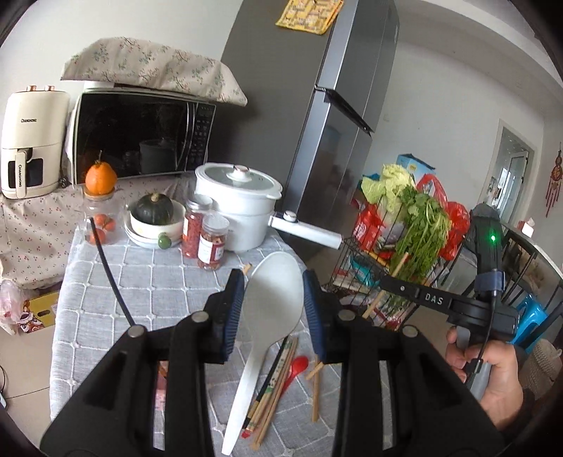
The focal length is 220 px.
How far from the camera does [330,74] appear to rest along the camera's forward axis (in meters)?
0.558

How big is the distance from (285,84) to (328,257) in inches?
38.60

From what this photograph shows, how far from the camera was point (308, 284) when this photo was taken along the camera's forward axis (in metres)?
0.106

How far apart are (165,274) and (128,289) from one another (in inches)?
3.62

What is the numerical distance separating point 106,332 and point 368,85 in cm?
122.0

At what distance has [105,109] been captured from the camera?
35.5cm

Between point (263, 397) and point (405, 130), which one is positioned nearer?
point (263, 397)

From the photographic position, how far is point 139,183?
0.569m

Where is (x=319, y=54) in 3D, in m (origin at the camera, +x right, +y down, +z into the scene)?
(0.160, -0.561, 0.555)

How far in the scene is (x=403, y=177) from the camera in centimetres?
42.1

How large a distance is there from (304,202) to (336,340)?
27.53 inches

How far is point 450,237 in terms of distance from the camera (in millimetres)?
343

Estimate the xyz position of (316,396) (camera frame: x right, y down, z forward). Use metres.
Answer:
(0.069, 0.271, 0.247)

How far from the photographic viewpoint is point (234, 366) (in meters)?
0.279

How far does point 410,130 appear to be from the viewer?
2240mm

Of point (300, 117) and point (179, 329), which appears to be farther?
point (300, 117)

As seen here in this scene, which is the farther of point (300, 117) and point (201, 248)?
point (300, 117)
